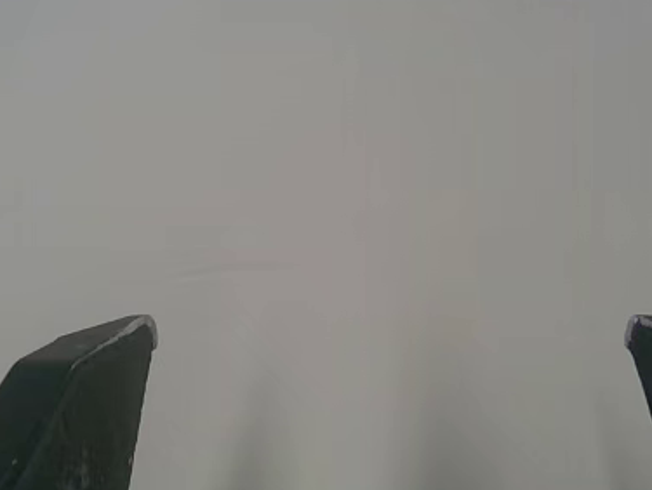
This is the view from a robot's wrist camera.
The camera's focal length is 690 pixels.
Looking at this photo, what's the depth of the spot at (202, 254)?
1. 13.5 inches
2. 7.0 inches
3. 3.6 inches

2.

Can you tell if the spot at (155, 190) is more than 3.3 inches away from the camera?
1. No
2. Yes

2.

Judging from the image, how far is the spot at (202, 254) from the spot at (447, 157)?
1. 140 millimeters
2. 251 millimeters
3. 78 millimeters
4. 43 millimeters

3.

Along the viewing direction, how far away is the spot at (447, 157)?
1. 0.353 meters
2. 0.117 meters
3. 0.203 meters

3.

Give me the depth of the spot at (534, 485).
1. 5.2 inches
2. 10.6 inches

1.

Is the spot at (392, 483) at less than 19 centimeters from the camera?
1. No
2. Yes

2.

